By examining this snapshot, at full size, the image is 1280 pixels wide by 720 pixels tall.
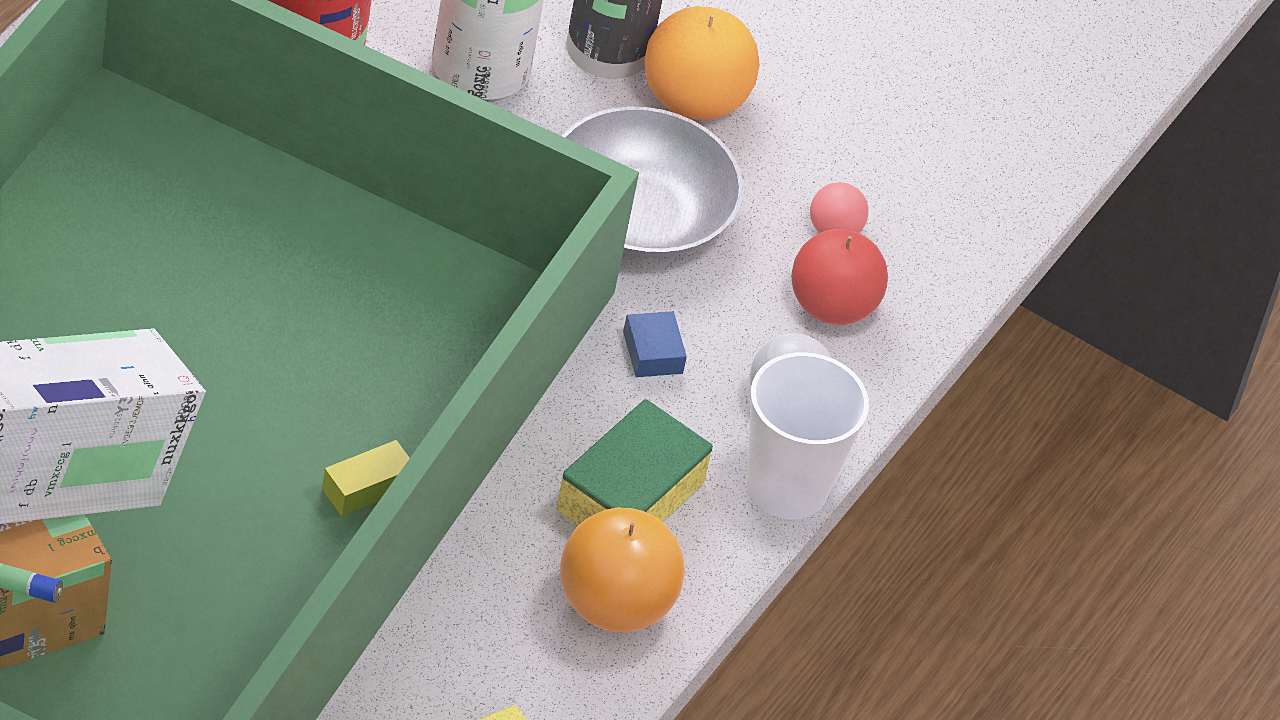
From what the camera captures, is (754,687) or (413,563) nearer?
(413,563)

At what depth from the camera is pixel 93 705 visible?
3.19 m

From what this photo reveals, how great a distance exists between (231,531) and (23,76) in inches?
13.54

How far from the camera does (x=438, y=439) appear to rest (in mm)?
3208

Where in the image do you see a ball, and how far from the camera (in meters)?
(839,208), 3.498 meters

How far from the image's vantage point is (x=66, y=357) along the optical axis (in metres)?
3.14

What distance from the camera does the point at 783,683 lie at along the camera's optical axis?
4.21m

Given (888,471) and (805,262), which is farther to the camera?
(888,471)

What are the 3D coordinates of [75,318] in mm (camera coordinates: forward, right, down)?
(3385, -367, -27)

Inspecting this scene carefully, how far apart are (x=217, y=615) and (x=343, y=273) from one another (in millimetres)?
301

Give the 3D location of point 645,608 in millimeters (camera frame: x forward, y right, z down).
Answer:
(3241, 3, 155)

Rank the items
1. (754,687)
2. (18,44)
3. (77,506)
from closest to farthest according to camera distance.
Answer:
(77,506) → (18,44) → (754,687)

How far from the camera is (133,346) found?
3.18 m

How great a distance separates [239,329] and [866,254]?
0.42 meters

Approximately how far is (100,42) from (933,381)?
1.989 feet

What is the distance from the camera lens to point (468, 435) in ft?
10.68

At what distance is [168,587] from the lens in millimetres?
3253

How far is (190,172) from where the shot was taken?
3482 millimetres

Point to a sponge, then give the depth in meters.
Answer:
(636, 467), 3.322 meters
